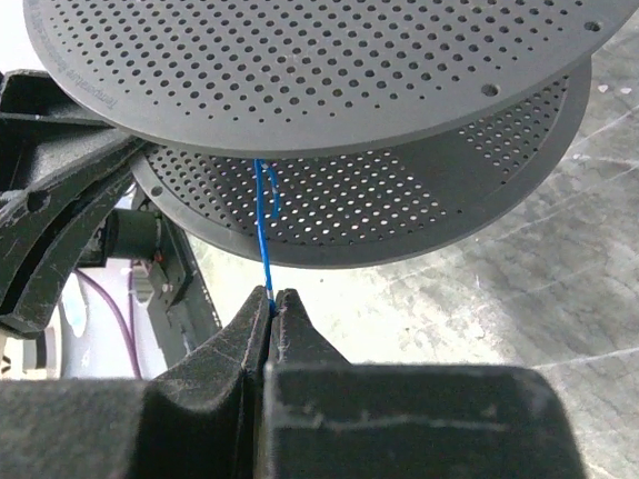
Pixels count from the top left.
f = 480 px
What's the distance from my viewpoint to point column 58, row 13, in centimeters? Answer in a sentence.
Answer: The estimated depth of point column 58, row 13 from the camera is 13.8 cm.
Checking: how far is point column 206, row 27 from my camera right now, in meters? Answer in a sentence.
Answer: The camera sees point column 206, row 27 at a depth of 0.127 m.
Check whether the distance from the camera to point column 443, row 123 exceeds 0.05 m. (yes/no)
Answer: yes
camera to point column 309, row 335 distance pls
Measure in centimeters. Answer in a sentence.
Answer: From the viewpoint of this photo, point column 309, row 335 is 10.0 cm away.
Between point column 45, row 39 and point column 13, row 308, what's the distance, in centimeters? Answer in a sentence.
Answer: Taking depth into account, point column 45, row 39 and point column 13, row 308 are 10.3 cm apart.
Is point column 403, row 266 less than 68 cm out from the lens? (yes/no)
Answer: yes
